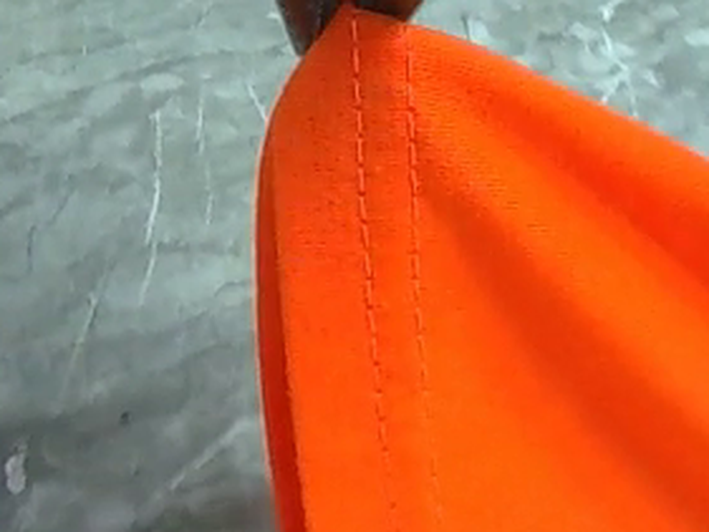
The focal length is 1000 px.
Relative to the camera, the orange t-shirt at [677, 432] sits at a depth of 19.1 cm.
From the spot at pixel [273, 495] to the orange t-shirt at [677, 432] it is 7.6 cm.
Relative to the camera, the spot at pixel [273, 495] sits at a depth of 18.6 cm.
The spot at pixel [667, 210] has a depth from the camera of 21.2 cm.
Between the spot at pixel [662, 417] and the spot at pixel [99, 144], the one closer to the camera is the spot at pixel [662, 417].
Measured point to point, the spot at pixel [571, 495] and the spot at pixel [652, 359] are 3.2 cm apart.
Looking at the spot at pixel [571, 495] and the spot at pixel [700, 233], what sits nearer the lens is the spot at pixel [571, 495].
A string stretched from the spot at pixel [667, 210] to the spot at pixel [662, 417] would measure 4.6 cm.
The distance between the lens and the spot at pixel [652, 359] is 19.5 cm.
